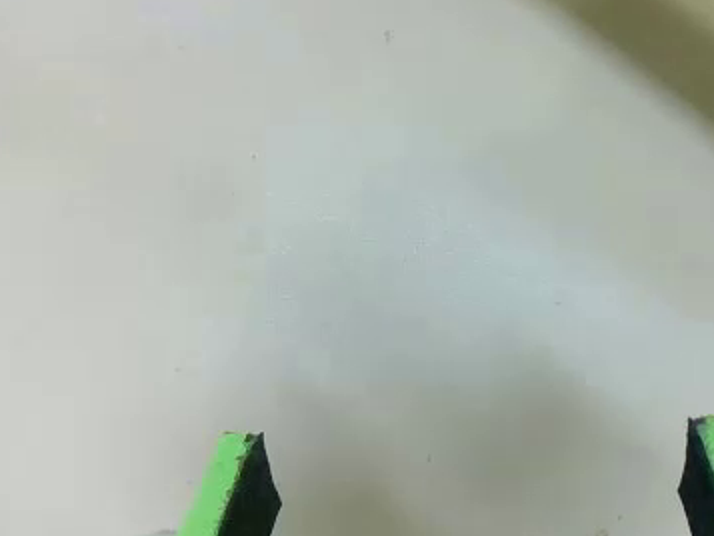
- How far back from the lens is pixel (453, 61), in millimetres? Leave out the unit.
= 254
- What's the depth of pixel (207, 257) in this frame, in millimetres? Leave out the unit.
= 252
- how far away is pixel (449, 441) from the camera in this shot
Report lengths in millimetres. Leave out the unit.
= 247
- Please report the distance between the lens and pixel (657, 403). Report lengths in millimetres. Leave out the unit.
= 245
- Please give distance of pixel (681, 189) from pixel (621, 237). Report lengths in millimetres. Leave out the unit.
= 31
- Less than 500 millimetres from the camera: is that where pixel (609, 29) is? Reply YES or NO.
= YES
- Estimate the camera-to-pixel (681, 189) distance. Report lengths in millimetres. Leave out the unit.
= 249
